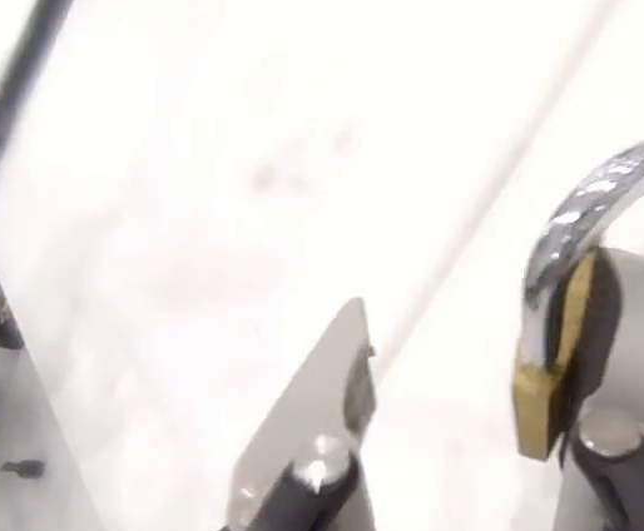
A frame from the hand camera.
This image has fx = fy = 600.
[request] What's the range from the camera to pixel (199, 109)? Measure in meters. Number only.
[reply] 0.343
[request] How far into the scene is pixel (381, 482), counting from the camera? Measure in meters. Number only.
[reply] 0.190
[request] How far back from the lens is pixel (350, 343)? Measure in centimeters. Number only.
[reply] 11.2
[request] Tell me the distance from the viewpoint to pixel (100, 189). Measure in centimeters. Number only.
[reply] 41.0
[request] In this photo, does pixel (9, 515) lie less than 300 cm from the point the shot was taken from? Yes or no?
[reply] Yes
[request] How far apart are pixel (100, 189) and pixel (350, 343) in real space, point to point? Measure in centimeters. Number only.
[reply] 33.3
